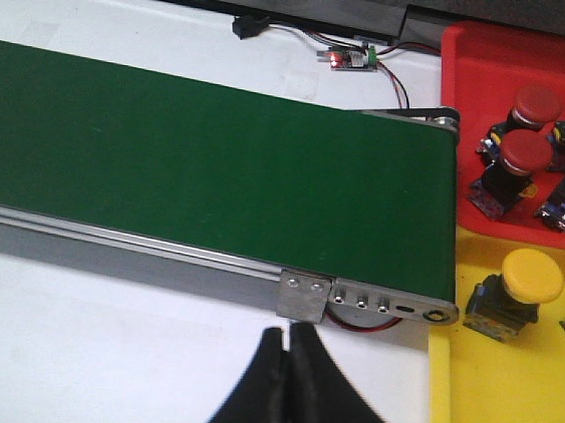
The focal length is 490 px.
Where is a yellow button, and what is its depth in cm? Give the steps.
Pixel: (531, 275)
Edge pixels: (530, 303), (534, 249)
Size in the image = √((534 - 530)² + (303 - 249)²) = 54 px
Real size ≈ 3.6 cm
Depth = focal length × real size / size in the image = 490 × 3.6 / 54 = 32.7 cm
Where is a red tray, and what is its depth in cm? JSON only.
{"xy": [478, 60], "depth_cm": 52.5}
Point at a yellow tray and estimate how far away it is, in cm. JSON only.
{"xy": [508, 402], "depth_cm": 34.3}
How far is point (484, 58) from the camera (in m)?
0.52
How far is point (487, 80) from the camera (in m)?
0.52
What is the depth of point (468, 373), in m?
0.35
